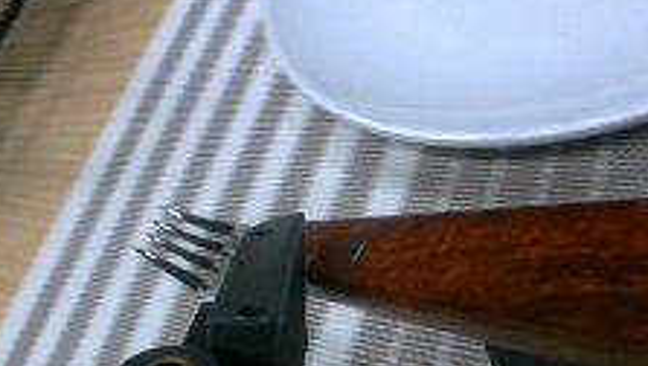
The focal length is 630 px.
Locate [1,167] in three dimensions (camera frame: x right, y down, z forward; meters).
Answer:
(-0.152, -0.007, 0.300)

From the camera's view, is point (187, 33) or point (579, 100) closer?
point (579, 100)

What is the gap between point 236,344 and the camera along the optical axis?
0.250ft

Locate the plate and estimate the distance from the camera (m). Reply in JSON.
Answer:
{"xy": [594, 10], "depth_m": 0.178}

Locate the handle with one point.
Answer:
(565, 277)

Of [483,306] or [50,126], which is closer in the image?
[483,306]

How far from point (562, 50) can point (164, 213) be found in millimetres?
133

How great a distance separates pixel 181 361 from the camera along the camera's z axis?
2.88 inches

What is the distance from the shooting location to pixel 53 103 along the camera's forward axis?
308 millimetres

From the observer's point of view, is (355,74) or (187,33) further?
(187,33)

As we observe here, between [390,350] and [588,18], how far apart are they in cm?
10.6

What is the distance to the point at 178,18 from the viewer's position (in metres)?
0.290

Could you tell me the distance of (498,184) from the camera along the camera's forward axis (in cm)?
16.7

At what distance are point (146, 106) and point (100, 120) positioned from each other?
2.7 cm

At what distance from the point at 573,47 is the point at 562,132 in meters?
0.040

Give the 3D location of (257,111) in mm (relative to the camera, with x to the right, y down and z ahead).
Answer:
(-24, -25, 230)

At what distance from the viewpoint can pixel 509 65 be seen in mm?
179

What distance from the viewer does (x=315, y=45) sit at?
0.685 ft

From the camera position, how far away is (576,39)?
6.88 inches
